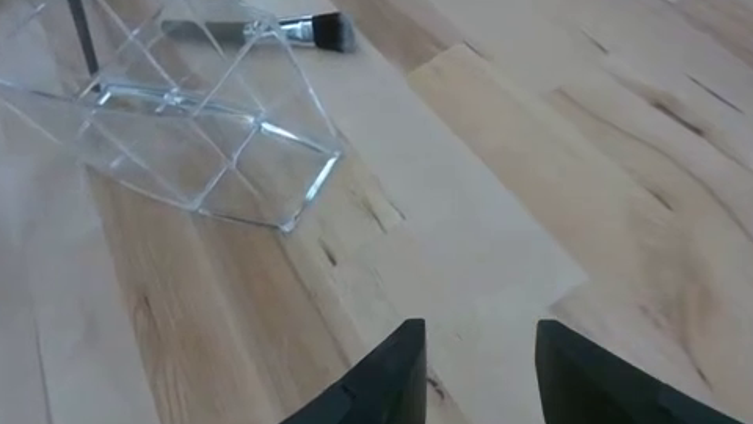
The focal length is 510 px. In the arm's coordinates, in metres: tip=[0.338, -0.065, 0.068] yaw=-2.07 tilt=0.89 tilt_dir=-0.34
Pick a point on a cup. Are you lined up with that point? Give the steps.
Cup: at (163, 113)
Spot straight below the gripper: (508, 412)
Offset right in the picture ≈ -0.186 m
Offset up in the picture ≈ 0.174 m
Picture right, in the arm's axes = (cos(yaw), sin(yaw)) = (cos(-2.07), sin(-2.07)) = (-0.479, -0.878)
Picture up, in the arm's axes = (-sin(yaw), cos(yaw)) = (0.878, -0.479)
Move = offset right × picture right + offset up × picture up = -0.186 × (-0.479, -0.878) + 0.174 × (0.878, -0.479) = (0.242, 0.080) m
New position = tip + move = (0.338, -0.065) + (0.242, 0.080) = (0.580, 0.015) m
Length of the move = √(0.242² + 0.080²) = 0.255 m
Lined up (within 0.02 m)? 0.255 ≥ 0.02, so no
